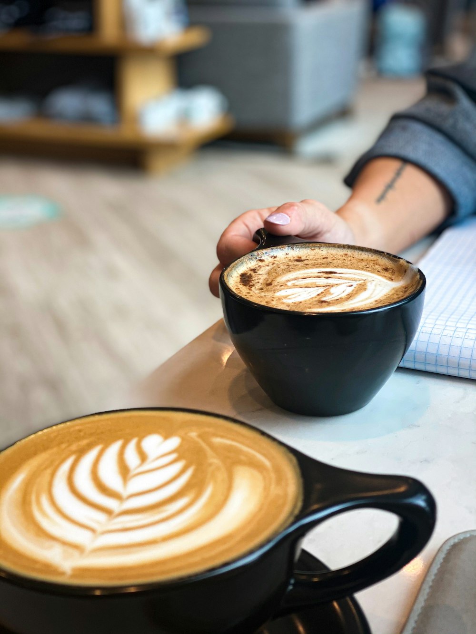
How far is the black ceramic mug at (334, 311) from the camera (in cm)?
36.8
